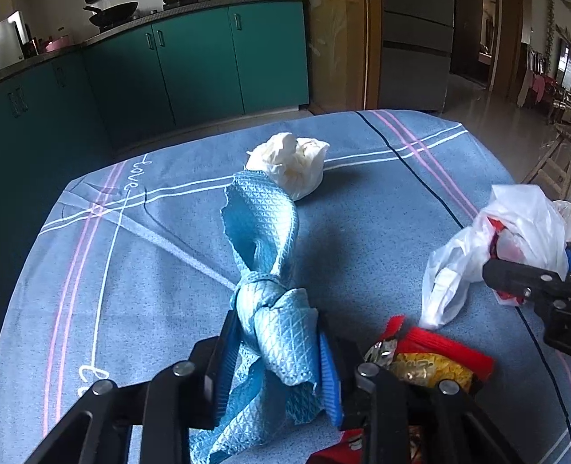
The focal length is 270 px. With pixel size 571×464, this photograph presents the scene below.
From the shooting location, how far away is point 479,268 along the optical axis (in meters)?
0.128

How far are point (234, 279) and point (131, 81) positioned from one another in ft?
5.138

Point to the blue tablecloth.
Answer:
[130, 254]

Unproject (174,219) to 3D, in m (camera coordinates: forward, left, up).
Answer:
(0.214, 0.092, 0.011)

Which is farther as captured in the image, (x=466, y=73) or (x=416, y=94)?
(x=466, y=73)

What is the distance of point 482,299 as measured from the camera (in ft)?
0.471

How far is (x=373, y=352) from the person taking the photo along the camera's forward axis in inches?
4.70

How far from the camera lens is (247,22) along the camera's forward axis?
116.9 cm

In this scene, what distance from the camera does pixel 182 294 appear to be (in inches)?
6.42

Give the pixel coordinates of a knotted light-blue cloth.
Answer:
(267, 275)

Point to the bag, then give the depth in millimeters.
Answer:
(507,240), 112 millimeters

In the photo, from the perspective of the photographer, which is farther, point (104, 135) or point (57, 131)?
point (104, 135)

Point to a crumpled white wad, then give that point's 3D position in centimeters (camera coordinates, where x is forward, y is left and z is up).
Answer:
(290, 164), at (19.0, -0.3, 4.8)

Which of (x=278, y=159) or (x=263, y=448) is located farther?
(x=278, y=159)

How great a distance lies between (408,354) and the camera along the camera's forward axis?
0.111m

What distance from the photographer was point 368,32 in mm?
828

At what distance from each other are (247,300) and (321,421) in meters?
0.069

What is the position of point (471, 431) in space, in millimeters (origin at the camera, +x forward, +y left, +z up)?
(46, -52, -53)

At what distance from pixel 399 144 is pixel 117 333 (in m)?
0.317

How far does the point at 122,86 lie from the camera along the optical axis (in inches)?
46.06

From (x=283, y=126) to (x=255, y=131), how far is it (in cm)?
3.6
